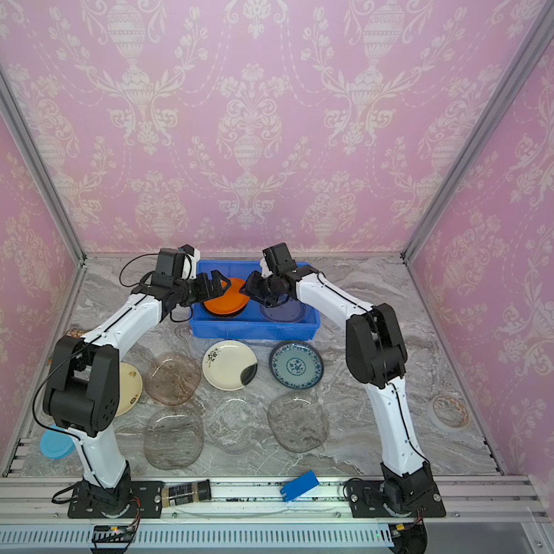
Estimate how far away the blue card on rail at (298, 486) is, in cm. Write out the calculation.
Edges: (280, 495), (316, 477)
Real size ≈ 8.9 cm
Size in the image = √((316 − 280)² + (495 − 477)²) = 40 px
Focal length ≈ 340 px
Depth = focal length × real size / size in the image = 340 × 8.9 / 40 = 75.7 cm
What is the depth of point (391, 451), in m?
0.653
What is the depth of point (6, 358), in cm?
86.8
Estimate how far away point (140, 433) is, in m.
0.849
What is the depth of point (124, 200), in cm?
109.8
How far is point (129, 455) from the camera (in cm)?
82.0
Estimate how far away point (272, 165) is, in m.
0.995
